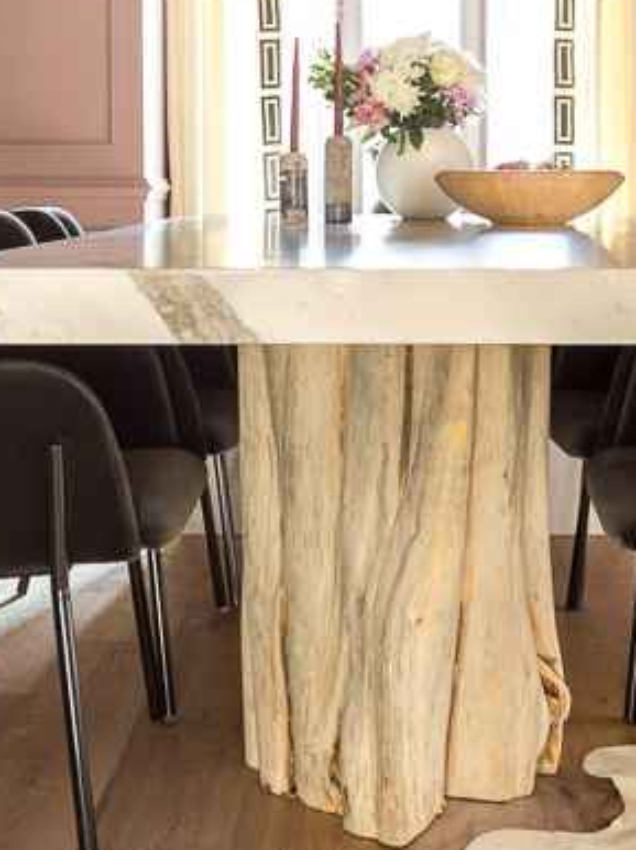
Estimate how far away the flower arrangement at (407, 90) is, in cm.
310.7
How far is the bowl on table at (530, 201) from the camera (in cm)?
268.0
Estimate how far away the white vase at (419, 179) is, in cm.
320.9
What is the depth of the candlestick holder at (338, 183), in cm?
327.5
